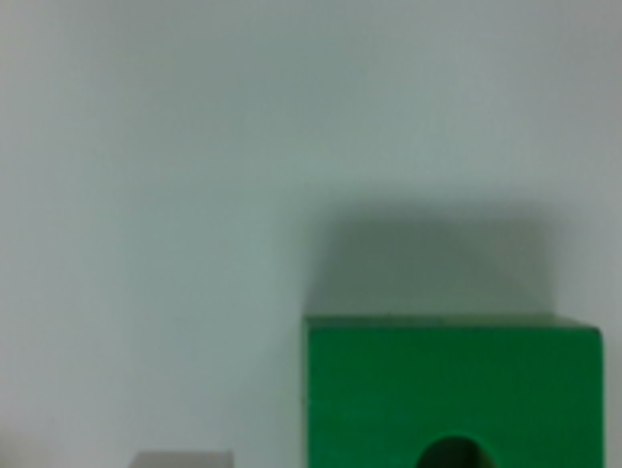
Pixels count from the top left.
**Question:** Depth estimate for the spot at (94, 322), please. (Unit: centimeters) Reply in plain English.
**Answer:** Seen from the camera, the spot at (94, 322) lies at a depth of 22.2 centimeters.

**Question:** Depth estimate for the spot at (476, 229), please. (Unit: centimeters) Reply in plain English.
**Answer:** Seen from the camera, the spot at (476, 229) lies at a depth of 22.7 centimeters.

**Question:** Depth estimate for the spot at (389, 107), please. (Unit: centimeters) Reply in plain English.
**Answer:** Seen from the camera, the spot at (389, 107) lies at a depth of 22.5 centimeters.

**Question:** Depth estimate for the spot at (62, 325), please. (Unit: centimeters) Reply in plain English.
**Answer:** Seen from the camera, the spot at (62, 325) lies at a depth of 22.2 centimeters.

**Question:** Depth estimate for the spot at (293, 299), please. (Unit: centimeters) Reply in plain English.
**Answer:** Seen from the camera, the spot at (293, 299) lies at a depth of 22.4 centimeters.

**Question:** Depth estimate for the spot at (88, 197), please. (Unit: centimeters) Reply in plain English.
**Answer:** Seen from the camera, the spot at (88, 197) lies at a depth of 22.2 centimeters.

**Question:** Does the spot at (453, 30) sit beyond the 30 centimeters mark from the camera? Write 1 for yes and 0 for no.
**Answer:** 0

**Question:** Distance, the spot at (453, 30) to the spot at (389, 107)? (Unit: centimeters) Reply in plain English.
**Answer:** The Euclidean distance from the spot at (453, 30) to the spot at (389, 107) measures 2.3 centimeters.

